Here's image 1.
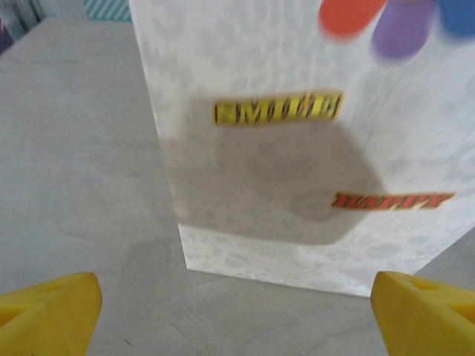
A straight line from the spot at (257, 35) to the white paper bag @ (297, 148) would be 3 centimetres long.
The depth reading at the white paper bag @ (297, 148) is 8 centimetres.
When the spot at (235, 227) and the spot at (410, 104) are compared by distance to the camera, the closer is the spot at (410, 104).
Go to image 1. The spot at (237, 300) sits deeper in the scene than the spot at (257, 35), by 9 centimetres.
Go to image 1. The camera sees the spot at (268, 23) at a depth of 6 centimetres.
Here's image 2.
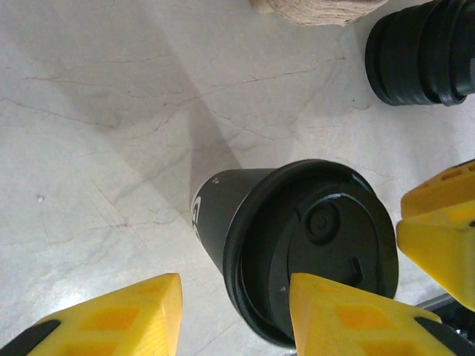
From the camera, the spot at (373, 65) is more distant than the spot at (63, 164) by 9 centimetres.
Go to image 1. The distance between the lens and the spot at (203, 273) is 17 centimetres.
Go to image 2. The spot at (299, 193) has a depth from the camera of 12 centimetres.
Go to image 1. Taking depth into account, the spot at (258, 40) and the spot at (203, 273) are 13 centimetres apart.
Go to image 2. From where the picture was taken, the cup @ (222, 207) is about 14 centimetres away.
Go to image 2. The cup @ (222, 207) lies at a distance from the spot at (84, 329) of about 9 centimetres.
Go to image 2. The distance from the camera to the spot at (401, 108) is 31 centimetres.
